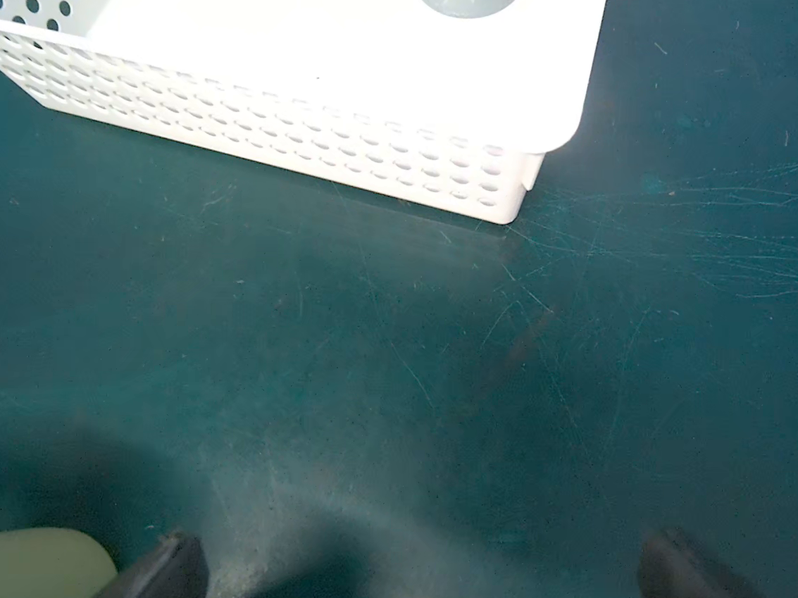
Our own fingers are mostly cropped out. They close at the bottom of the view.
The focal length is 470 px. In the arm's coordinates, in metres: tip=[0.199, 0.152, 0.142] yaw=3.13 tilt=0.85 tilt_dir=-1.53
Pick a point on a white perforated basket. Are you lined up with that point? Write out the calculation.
White perforated basket: pixel (326, 54)
Going straight down, the gripper lands at: (431, 538)
Gap right in the image ≈ -0.068 m
Gap up in the image ≈ 0.274 m
Image right, in the arm's axes = (cos(yaw), sin(yaw)) = (cos(3.13), sin(3.13)) = (-1.000, 0.012)
Image up, in the arm's axes = (-sin(yaw), cos(yaw)) = (-0.012, -1.000)
Move = gap right * image right + gap up * image up = -0.068 * (-1.000, 0.012) + 0.274 * (-0.012, -1.000) = (0.065, -0.275) m
Goal = tip + move = (0.199, 0.152) + (0.065, -0.275) = (0.264, -0.123) m
Distance to move = sqrt(0.065^2 + (-0.275)^2) = 0.283 m
Lined up (within 0.02 m)? 0.283 >= 0.02, so no
